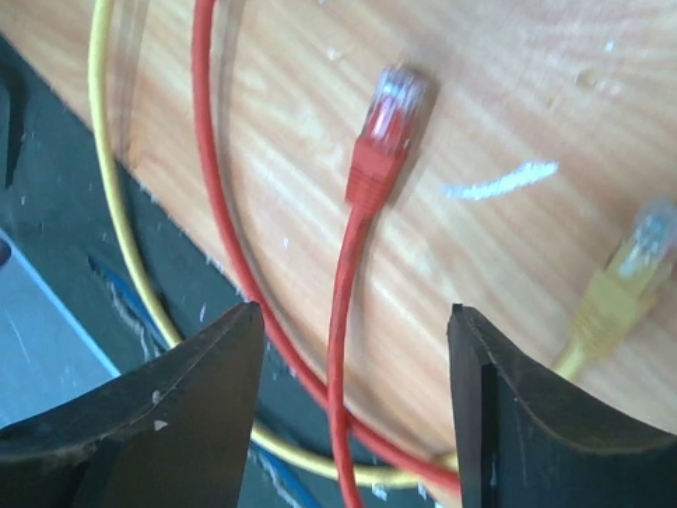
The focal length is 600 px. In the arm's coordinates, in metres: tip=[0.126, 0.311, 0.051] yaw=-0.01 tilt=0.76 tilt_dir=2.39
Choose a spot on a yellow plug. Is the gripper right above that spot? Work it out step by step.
Yellow plug: at (618, 302)
Spot straight below the gripper: (432, 263)
Offset right in the image ≈ 0.056 m
Offset up in the image ≈ 0.008 m (measured parallel to the ground, though from here the point appears below the landing spot)
Image right, in the arm's axes = (cos(yaw), sin(yaw)) = (cos(-0.01), sin(-0.01)) = (1.000, -0.010)
Image up, in the arm's axes = (-sin(yaw), cos(yaw)) = (0.010, 1.000)
Move = offset right · image right + offset up · image up = 0.056 · (1.000, -0.010) + 0.008 · (0.010, 1.000) = (0.056, 0.007) m
Target = tip + move = (0.126, 0.311) + (0.056, 0.007) = (0.182, 0.318) m
Distance to move = √(0.056² + 0.007²) = 0.056 m
Lined up (within 0.02 m)? 0.056 ≥ 0.02, so no
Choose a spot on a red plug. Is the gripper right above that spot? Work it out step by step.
Red plug: at (392, 121)
Spot straight below the gripper: (432, 263)
Offset right in the image ≈ -0.007 m
Offset up in the image ≈ 0.043 m
Image right, in the arm's axes = (cos(yaw), sin(yaw)) = (cos(-0.01), sin(-0.01)) = (1.000, -0.010)
Image up, in the arm's axes = (-sin(yaw), cos(yaw)) = (0.010, 1.000)
Move = offset right · image right + offset up · image up = -0.007 · (1.000, -0.010) + 0.043 · (0.010, 1.000) = (-0.007, 0.043) m
Target = tip + move = (0.126, 0.311) + (-0.007, 0.043) = (0.119, 0.354) m
Distance to move = √((-0.007)² + 0.043²) = 0.044 m
Lined up (within 0.02 m)? 0.044 ≥ 0.02, so no
